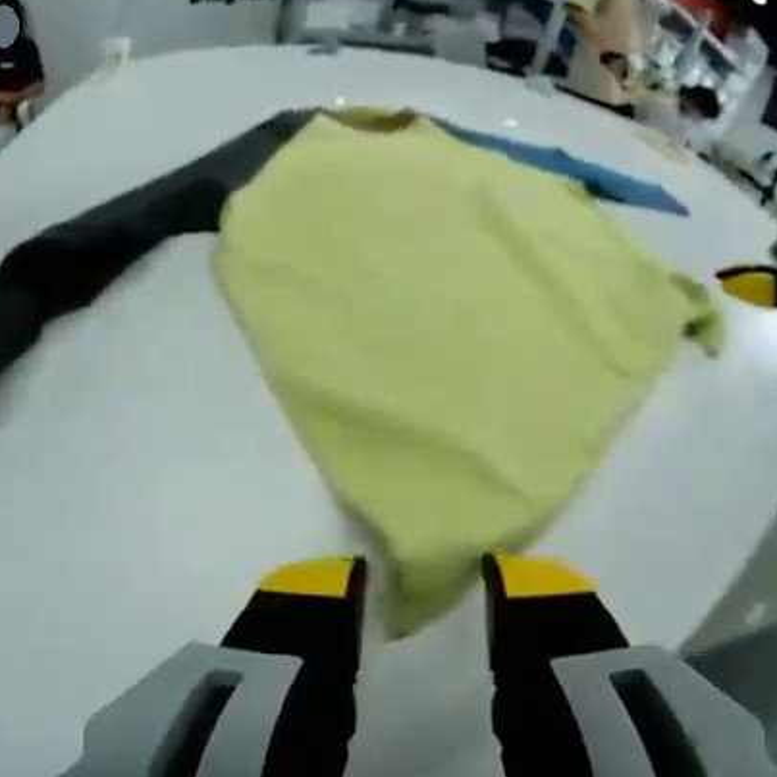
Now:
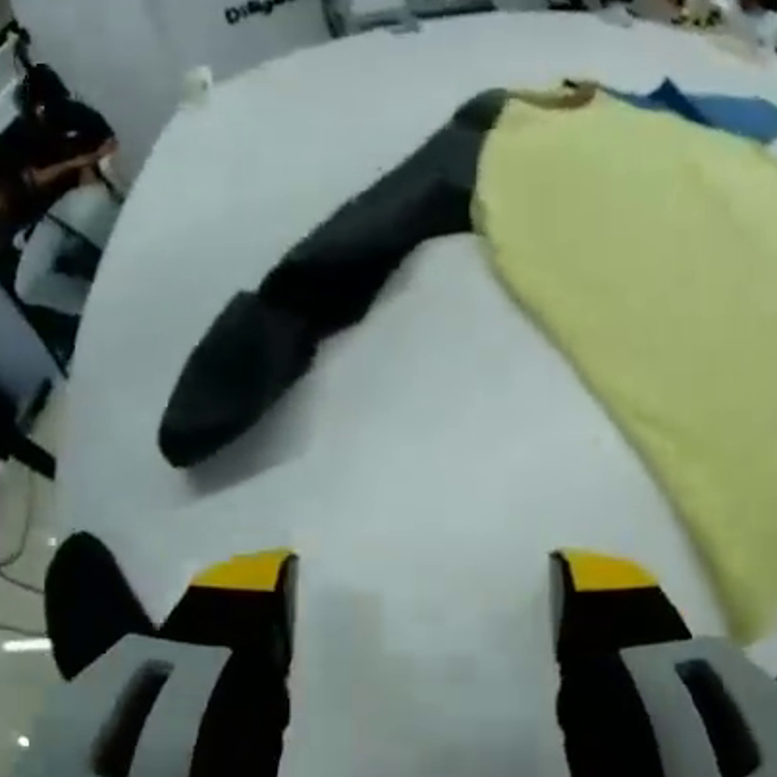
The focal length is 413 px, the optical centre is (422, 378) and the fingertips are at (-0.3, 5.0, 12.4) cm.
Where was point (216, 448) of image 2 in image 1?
out of view
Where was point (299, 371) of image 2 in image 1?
[26, 344]
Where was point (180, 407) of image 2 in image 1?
out of view
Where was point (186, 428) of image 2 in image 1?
out of view
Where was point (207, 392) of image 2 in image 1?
out of view
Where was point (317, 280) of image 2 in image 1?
[57, 261]
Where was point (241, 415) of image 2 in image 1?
out of view
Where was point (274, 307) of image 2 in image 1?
[15, 280]
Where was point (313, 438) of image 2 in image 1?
[23, 410]
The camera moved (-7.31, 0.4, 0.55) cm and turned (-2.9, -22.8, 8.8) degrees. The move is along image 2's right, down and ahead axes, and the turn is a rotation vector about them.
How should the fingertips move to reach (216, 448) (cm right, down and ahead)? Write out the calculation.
Same point in image 1: out of view, so can't triangulate
Estimated depth ≈ 16.9 cm
Right of the camera ≈ -9.4 cm
Down from the camera ≈ 3.2 cm
From the fingertips = (right, down, depth) − fingertips = (-9.4, 3.2, 16.9) − (-0.3, 5.0, 12.4) = (-9.1, -1.8, 4.5) cm
Would closing now pinch that exact spot? no
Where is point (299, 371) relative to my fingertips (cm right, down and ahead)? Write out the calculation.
Same point in image 1: (26, 344)
Lens distortion: too large to triangulate
Estimated depth ≈ 19.2 cm
Right of the camera ≈ -5.9 cm
Down from the camera ≈ -0.3 cm
From the fingertips = (right, down, depth) − fingertips = (-5.9, -0.3, 19.2) − (-0.3, 5.0, 12.4) = (-5.6, -5.3, 6.8) cm
Would closing now pinch that exact spot? no
